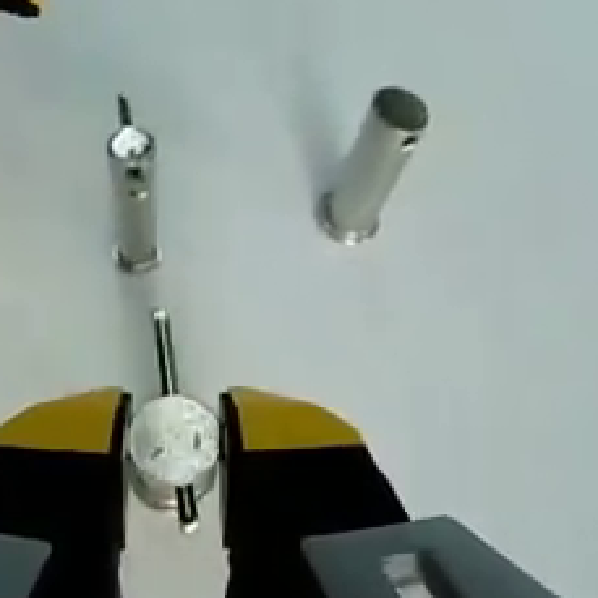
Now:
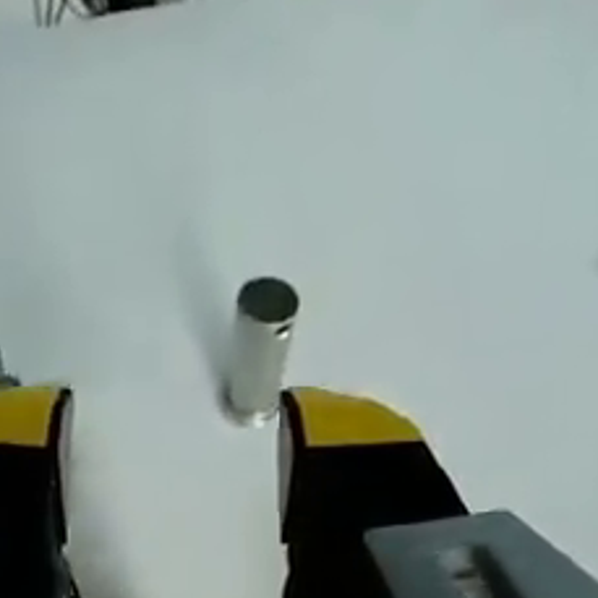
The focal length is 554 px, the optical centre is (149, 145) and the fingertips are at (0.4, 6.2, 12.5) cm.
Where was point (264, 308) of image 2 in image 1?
[398, 114]
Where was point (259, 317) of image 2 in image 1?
[393, 121]
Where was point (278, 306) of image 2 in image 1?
[410, 114]
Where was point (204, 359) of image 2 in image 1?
[308, 174]
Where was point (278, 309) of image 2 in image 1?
[410, 117]
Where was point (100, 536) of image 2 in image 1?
[193, 318]
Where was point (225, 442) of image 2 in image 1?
[322, 258]
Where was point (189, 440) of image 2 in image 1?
[285, 252]
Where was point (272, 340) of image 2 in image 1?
[394, 152]
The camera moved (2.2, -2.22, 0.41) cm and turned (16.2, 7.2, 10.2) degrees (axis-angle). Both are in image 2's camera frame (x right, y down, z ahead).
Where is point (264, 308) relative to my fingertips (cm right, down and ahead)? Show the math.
In image 1: (398, 114)
Lens distortion: too large to triangulate
Depth by eye ≈ 16.2 cm
Right of the camera ≈ 3.5 cm
Down from the camera ≈ 5.0 cm
Offset = (right, down, depth) − fingertips = (3.5, 5.0, 16.2) − (0.4, 6.2, 12.5) = (3.1, -1.2, 3.7) cm
If I closed now, would that point be between the fingertips? no
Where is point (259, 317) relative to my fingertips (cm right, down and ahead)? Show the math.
In image 1: (393, 121)
Lens distortion: too large to triangulate
Depth by eye ≈ 16.0 cm
Right of the camera ≈ 3.4 cm
Down from the camera ≈ 5.2 cm
Offset = (right, down, depth) − fingertips = (3.4, 5.2, 16.0) − (0.4, 6.2, 12.5) = (3.0, -1.0, 3.5) cm
If I closed now, would that point be between the fingertips? no
